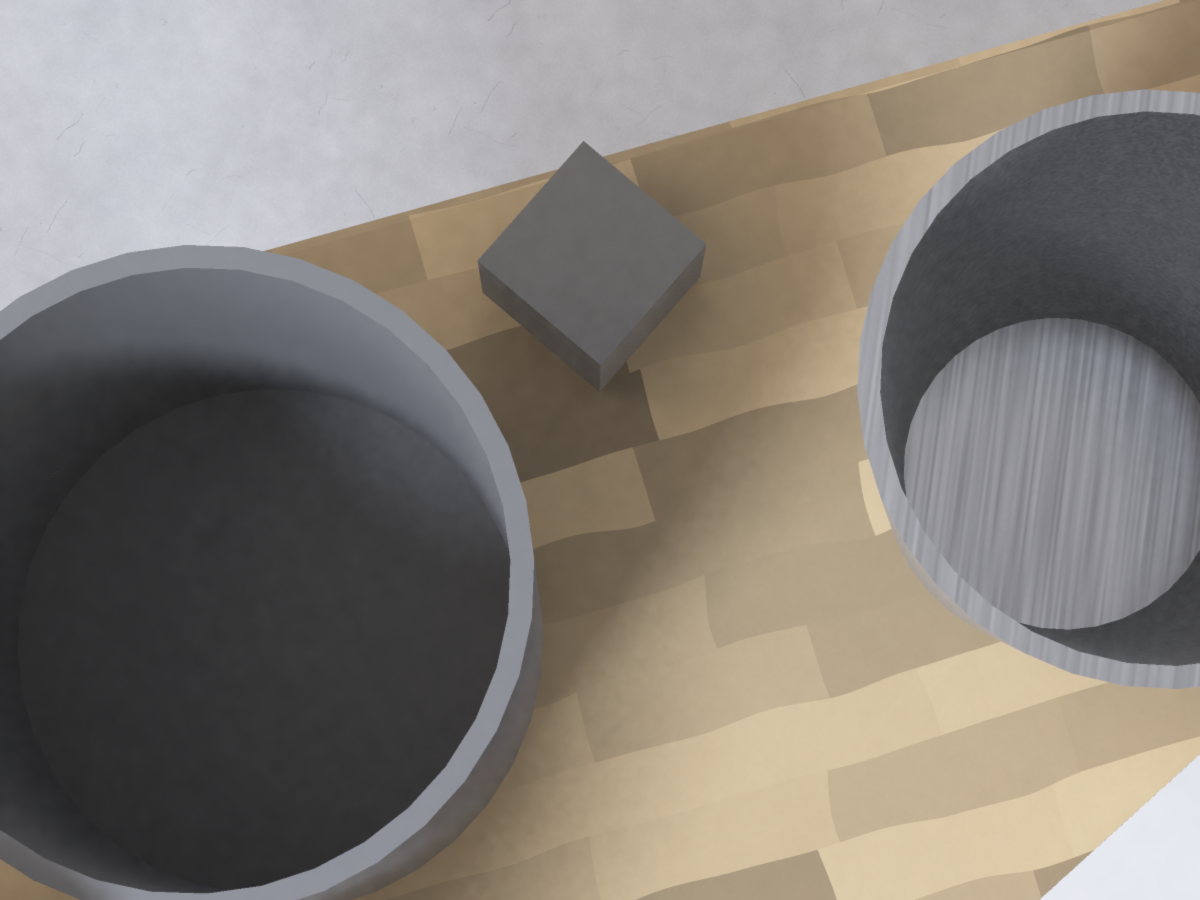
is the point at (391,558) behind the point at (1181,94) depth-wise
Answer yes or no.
Yes
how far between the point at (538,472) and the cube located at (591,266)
Approx. 3.9 cm
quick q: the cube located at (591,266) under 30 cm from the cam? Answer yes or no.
No
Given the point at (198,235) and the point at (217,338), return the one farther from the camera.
The point at (198,235)
